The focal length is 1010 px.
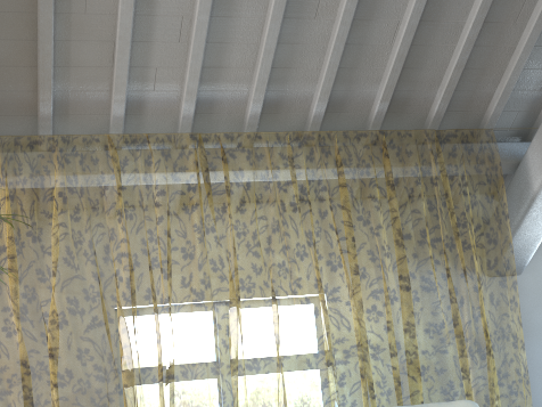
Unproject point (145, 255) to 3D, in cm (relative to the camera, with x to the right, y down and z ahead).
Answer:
(-149, 62, 1218)

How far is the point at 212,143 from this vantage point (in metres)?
12.3

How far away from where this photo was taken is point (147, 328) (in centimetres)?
1201

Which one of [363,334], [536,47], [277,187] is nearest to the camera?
[536,47]

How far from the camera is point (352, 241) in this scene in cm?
1656

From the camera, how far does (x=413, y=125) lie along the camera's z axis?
691 cm

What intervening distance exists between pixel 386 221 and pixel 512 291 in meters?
1.73

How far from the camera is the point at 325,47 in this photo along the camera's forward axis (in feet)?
20.2

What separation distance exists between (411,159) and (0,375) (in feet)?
17.8

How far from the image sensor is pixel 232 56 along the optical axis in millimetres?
6096

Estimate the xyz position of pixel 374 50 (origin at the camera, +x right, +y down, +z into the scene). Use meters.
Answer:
(0.64, -0.96, 6.27)

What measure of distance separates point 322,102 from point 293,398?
5914 millimetres

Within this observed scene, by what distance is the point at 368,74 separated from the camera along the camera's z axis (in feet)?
21.1

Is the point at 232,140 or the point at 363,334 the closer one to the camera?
the point at 232,140

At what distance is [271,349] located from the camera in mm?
11840

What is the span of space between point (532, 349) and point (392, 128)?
207 centimetres

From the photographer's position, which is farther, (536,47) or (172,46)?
(536,47)

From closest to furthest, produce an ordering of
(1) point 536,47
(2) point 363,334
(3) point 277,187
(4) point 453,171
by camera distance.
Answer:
(1) point 536,47 < (3) point 277,187 < (4) point 453,171 < (2) point 363,334

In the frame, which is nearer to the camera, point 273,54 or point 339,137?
point 273,54

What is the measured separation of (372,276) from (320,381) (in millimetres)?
1566

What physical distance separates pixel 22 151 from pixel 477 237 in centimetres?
556

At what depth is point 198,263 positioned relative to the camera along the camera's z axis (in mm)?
12005

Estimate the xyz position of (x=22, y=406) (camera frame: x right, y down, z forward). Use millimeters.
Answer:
(-2787, 2275, 11652)
